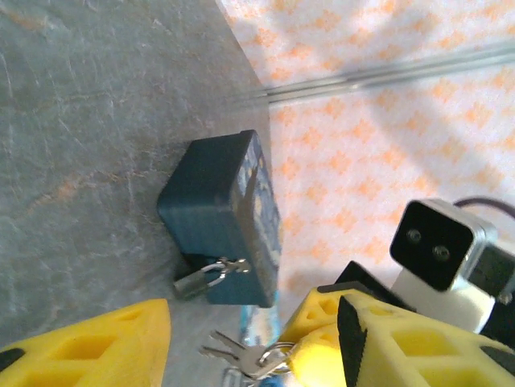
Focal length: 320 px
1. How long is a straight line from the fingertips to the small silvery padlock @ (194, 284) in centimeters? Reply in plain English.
The Euclidean distance from the gripper fingertips to the small silvery padlock @ (194, 284) is 22.7 centimetres.
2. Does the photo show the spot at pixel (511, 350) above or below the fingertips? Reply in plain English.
The spot at pixel (511, 350) appears below the fingertips in the photo.
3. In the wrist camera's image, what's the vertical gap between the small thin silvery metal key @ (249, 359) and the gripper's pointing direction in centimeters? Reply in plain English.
Seen from the wrist camera, the small thin silvery metal key @ (249, 359) sits off the gripper axis vertically, at 6.2 centimetres down.
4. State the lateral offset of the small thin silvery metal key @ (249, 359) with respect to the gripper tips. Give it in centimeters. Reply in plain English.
With respect to the gripper tips, the lateral displacement of the small thin silvery metal key @ (249, 359) is 0.3 centimetres to the left.
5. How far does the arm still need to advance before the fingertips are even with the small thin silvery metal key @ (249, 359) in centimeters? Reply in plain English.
For the fingertips to be even with the small thin silvery metal key @ (249, 359), the arm must advance 3.0 centimetres.
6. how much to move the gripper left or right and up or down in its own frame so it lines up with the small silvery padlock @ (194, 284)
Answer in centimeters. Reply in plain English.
Aligning the claw with the small silvery padlock @ (194, 284) in gripper coordinates takes 6.1 centimetres to the left and 14.0 centimetres down.
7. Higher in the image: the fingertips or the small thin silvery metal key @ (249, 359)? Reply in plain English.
In the image, the fingertips appear higher than the small thin silvery metal key @ (249, 359).
